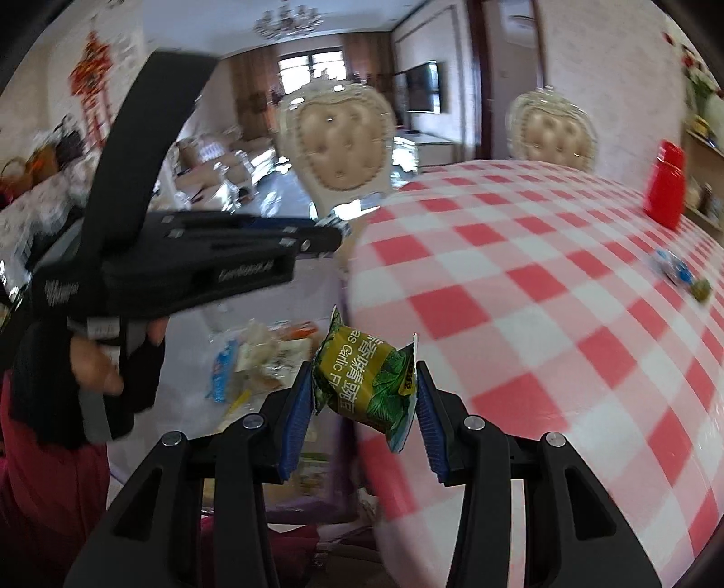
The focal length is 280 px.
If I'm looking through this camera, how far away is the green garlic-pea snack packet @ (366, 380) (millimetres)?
Approximately 111 millimetres
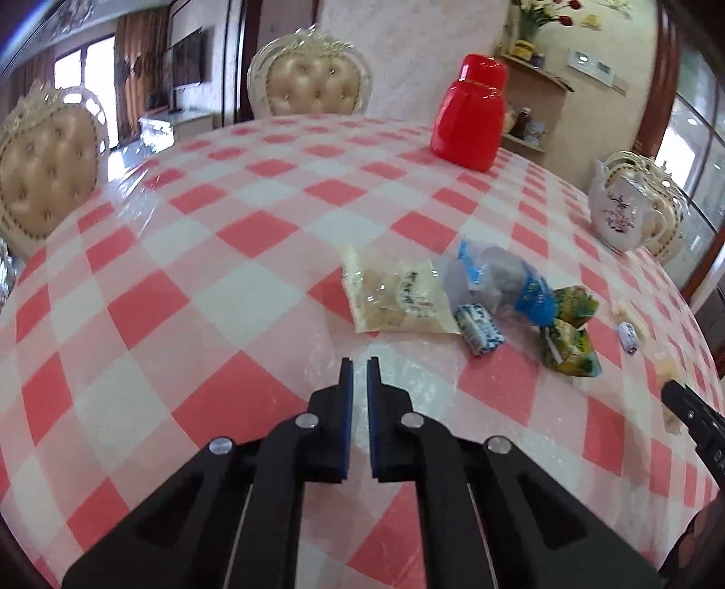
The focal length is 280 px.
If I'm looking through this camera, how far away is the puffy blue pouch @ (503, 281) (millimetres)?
Approximately 178 millimetres
